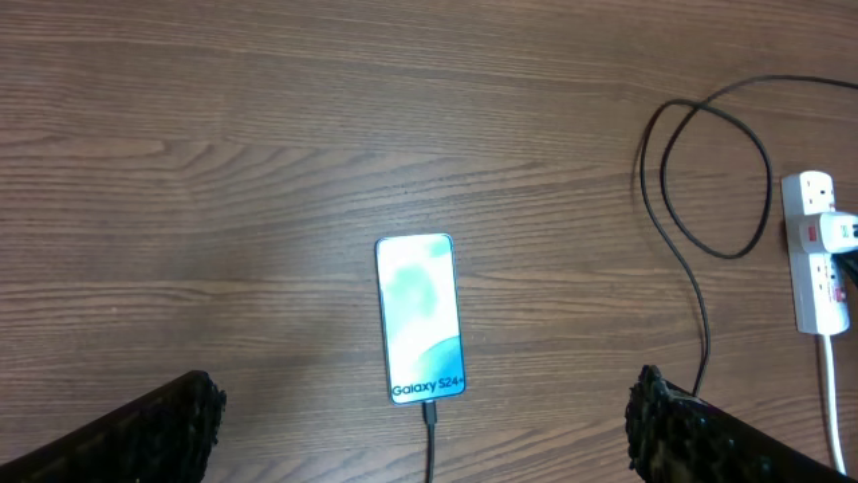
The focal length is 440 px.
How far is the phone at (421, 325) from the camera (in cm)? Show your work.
Actual size ≈ 15.7 cm
Edges: (413, 235), (428, 398)
Size in the image = √((428 - 413)² + (398 - 235)²) = 164 px
Depth = focal length · actual size / size in the image = 440 · 15.7 / 164 = 42.1 cm
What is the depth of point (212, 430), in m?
0.095
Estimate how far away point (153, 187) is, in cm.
37.6
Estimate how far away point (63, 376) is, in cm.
34.8
